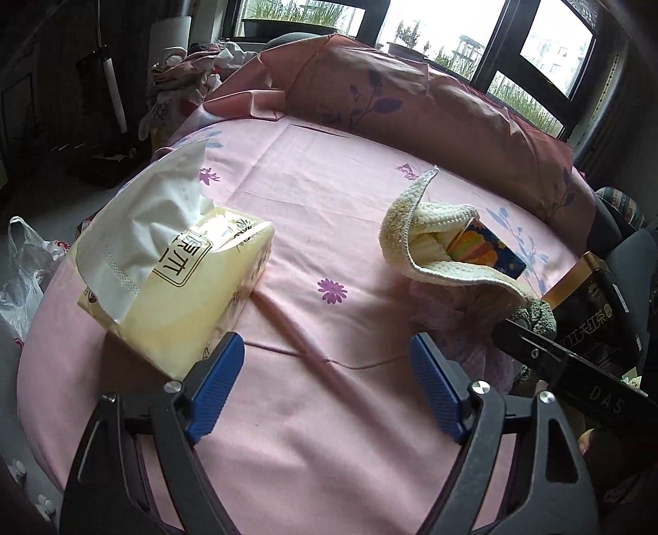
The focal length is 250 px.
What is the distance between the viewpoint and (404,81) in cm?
40.7

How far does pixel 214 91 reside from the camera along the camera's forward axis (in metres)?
0.37

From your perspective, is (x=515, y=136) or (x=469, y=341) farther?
(x=515, y=136)

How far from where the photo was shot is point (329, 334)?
181mm

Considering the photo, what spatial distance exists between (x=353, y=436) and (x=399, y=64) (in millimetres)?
645

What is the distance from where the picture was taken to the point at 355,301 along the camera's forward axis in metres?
0.21

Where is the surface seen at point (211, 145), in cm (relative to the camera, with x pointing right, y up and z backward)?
(-16.4, 17.2, -29.4)

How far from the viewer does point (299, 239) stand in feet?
0.77

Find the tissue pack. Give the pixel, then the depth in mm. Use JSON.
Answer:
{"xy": [181, 284], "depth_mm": 115}

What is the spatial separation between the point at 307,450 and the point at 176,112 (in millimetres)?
604

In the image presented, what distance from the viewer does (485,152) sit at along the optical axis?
0.45 meters

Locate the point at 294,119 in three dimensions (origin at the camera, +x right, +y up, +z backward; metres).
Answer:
(-0.066, 0.284, -0.416)

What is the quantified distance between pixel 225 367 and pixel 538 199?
2.466 feet

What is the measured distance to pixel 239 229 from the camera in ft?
0.51

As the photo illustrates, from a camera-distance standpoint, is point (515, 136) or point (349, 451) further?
point (515, 136)

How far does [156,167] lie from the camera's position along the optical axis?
106mm

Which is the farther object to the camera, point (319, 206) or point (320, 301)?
point (319, 206)

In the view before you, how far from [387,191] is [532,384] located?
11.81 inches
